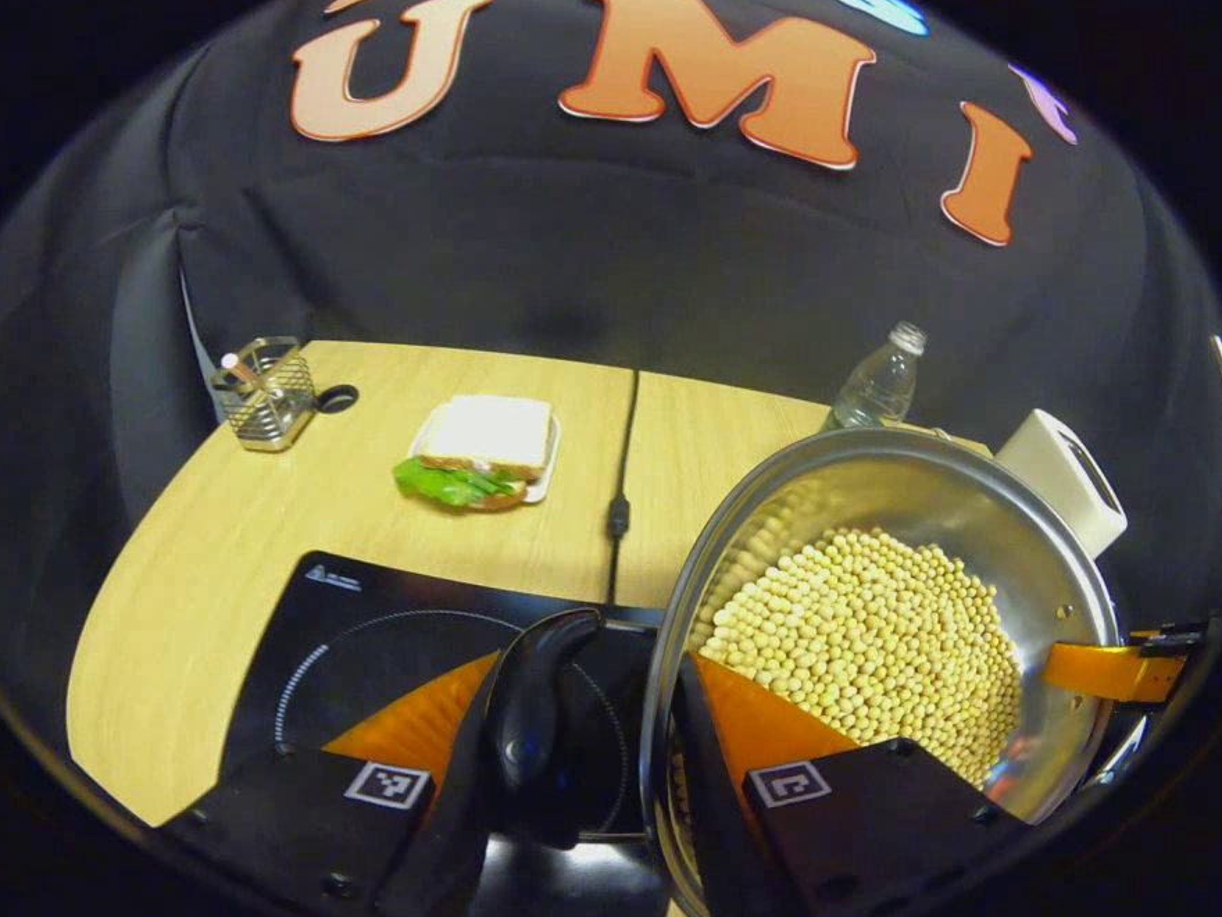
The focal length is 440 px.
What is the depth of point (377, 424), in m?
0.44
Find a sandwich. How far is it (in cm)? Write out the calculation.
Location: (471, 468)
Opposite edges: (417, 444), (545, 459)
Span in pixels = sqrt((545 - 417)**2 + (459 - 444)**2) = 129 px
Physical span ~ 11.5 cm
Distance from the camera = focal length * physical span / span in pixels = 440 * 11.5 / 129 = 39.2 cm
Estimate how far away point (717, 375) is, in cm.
61.1
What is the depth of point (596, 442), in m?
0.47
